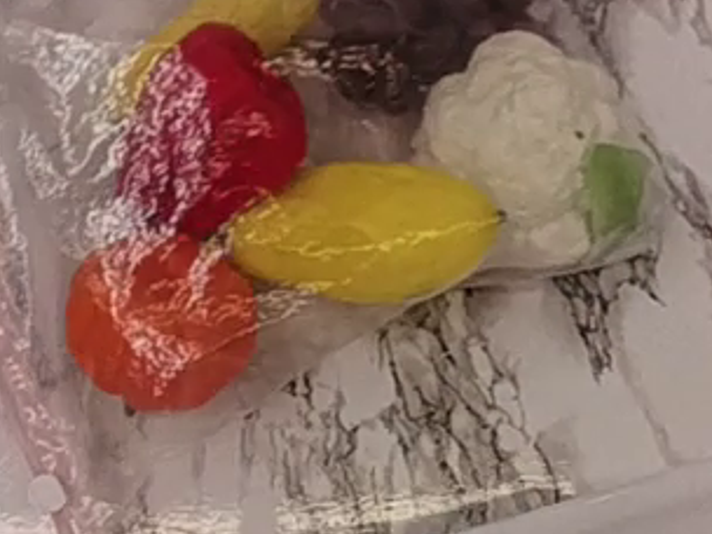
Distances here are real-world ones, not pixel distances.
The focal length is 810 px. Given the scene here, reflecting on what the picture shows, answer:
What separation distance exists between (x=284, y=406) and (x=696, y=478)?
0.599 feet

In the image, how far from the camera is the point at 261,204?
33.3 centimetres

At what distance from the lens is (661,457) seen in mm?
377

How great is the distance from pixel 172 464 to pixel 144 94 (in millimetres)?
162

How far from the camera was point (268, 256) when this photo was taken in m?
0.333

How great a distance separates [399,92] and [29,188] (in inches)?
7.47

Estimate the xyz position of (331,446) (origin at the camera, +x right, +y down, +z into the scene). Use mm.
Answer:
(-12, 81, 361)

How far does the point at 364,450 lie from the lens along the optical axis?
0.362 meters

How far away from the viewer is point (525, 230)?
0.348 m

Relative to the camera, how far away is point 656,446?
0.378 m

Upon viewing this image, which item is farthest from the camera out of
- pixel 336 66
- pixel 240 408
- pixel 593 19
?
pixel 593 19

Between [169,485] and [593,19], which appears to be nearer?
[169,485]

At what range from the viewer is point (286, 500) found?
1.151 feet

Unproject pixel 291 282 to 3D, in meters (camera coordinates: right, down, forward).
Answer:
(-0.027, 0.006, 0.337)

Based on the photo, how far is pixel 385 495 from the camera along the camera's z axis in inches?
14.04

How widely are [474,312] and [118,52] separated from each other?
0.230 meters

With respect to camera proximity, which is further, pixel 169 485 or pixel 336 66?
pixel 336 66

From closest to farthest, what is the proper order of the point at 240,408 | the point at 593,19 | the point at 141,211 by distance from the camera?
the point at 141,211 < the point at 240,408 < the point at 593,19

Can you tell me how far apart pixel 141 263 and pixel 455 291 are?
15.4 cm

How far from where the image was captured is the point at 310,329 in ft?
1.233

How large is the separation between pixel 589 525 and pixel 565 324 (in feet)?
0.487

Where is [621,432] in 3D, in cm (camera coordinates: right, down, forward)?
(13.0, 8.3, 37.9)
